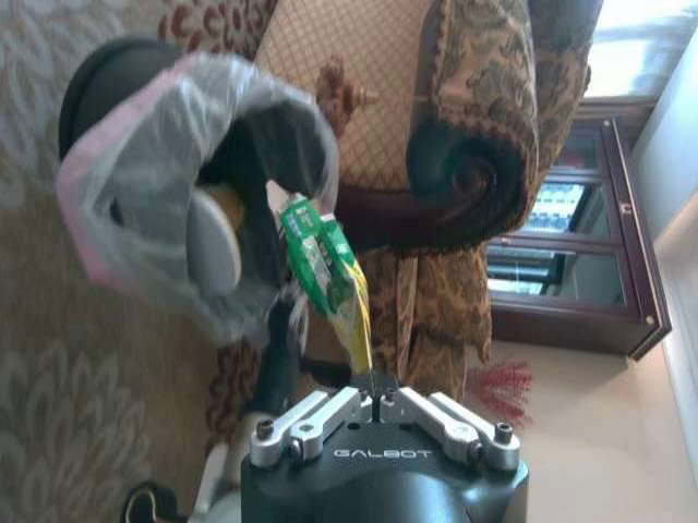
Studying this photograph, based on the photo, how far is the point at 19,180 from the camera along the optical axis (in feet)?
1.396

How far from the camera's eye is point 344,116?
0.545 m

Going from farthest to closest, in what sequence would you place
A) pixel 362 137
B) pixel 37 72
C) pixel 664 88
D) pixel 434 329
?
pixel 664 88 → pixel 434 329 → pixel 362 137 → pixel 37 72

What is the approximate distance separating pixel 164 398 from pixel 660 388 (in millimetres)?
2970

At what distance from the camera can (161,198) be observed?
0.280 meters

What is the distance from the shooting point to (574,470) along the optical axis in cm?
225.0

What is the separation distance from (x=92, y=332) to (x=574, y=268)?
2854 millimetres

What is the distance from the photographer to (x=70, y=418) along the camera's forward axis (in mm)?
502

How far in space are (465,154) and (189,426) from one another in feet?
2.301

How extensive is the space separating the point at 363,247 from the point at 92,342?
491 mm

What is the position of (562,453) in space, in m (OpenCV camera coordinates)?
(1.374, 0.932, 2.300)

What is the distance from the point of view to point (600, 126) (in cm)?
286.4

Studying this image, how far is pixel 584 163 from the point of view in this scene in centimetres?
280.5

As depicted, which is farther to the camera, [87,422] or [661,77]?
[661,77]

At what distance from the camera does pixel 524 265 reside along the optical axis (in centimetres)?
256.0

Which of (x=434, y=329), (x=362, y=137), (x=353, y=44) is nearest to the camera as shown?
(x=362, y=137)

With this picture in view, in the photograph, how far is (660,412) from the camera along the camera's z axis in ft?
7.514

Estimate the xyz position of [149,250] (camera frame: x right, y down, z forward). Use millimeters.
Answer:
(-166, -9, 290)

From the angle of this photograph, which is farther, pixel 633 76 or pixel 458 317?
pixel 633 76

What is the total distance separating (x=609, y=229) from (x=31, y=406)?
9.867 feet

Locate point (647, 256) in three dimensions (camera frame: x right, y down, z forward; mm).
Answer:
(1938, -38, 2308)

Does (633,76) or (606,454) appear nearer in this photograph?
(606,454)

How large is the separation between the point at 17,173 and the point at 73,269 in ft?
0.373
